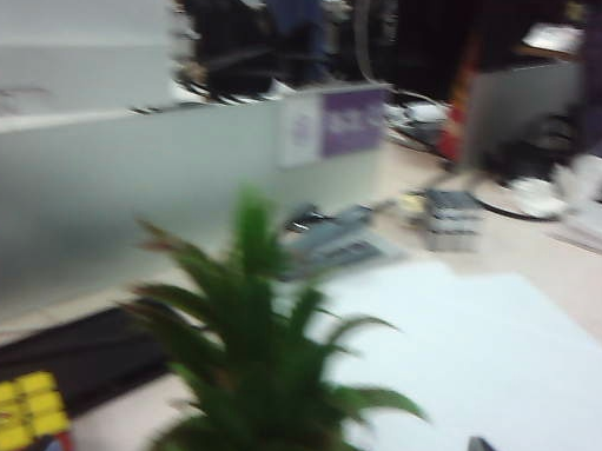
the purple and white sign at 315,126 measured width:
7.9 centimeters.
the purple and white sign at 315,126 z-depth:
63.6 centimeters.
